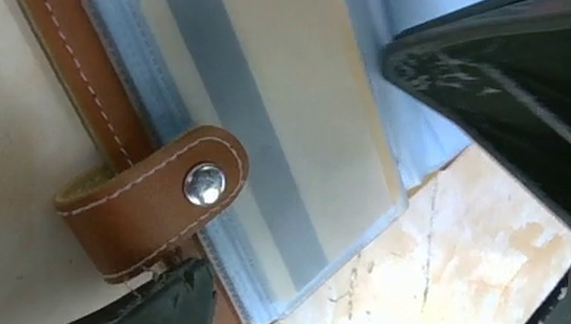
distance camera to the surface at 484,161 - 9.6 in
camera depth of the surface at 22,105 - 5.4 in
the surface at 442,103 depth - 7.0 in
